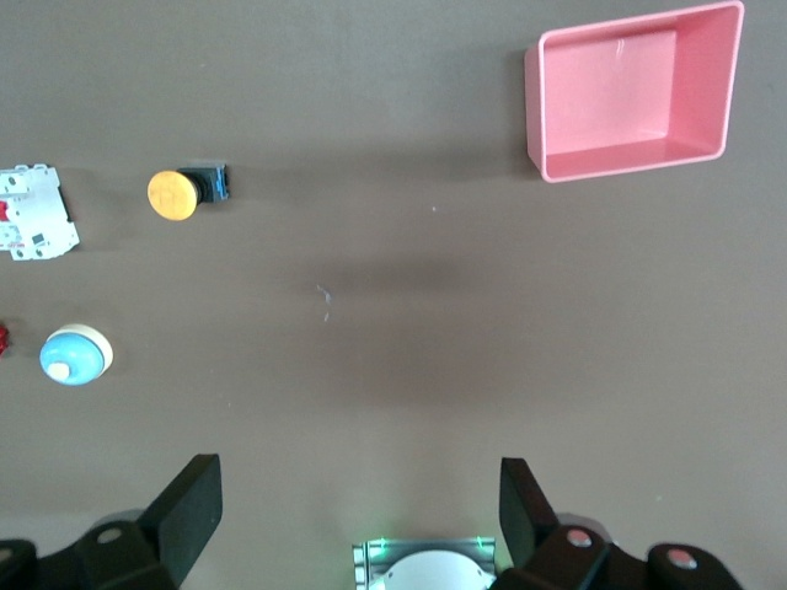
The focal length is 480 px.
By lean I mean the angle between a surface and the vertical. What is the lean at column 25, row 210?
1°
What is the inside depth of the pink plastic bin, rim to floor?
6.7 cm
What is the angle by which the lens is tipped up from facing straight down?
24°
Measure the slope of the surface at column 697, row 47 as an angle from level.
86°
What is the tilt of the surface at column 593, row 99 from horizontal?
1°
